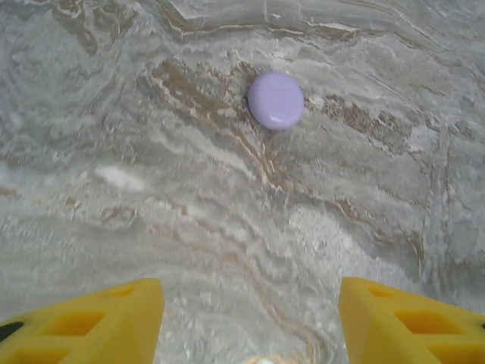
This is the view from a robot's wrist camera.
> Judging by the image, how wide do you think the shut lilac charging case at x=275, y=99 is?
It's about 4.9 cm across.
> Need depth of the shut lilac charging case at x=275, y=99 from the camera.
Maybe 24.2 cm.
